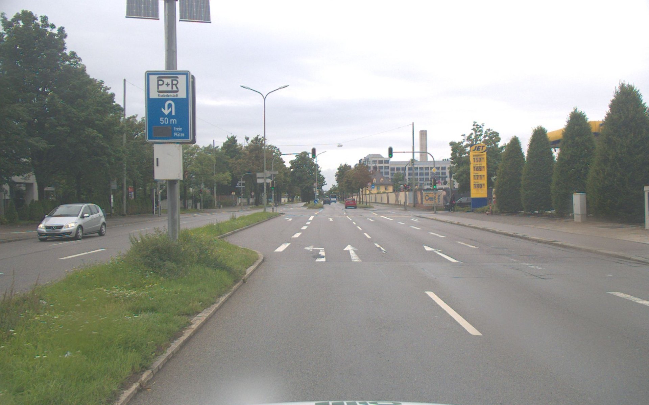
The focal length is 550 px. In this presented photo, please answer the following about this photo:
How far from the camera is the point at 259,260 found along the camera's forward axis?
1306 cm

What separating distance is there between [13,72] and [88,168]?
7899 mm

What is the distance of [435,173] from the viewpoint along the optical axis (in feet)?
172

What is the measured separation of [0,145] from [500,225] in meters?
30.2

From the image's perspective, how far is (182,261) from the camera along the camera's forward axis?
9.55 meters

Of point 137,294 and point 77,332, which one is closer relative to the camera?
point 77,332

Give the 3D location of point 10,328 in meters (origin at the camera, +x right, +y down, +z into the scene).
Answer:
(-3.07, 1.19, 5.25)

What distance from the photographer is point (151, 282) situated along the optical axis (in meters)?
8.35

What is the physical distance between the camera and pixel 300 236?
900 inches

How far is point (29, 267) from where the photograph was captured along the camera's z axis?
45.8ft

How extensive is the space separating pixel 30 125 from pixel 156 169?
19.7m

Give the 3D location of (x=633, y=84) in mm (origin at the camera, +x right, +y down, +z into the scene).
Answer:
(14500, -5218, 26016)

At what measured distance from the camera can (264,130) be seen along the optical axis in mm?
46305

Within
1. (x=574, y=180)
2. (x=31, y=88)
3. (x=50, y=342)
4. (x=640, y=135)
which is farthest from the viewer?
(x=31, y=88)

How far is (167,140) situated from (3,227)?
1029 inches

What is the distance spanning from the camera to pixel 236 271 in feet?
31.8

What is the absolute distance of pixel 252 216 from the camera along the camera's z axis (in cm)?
3734

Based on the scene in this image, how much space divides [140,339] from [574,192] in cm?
2908

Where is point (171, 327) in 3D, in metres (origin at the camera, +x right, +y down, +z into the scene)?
(-1.68, 1.29, 5.77)

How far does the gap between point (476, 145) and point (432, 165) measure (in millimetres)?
4536

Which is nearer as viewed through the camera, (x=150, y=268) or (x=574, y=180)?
(x=150, y=268)

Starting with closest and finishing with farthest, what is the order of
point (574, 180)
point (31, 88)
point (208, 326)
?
point (208, 326) → point (574, 180) → point (31, 88)
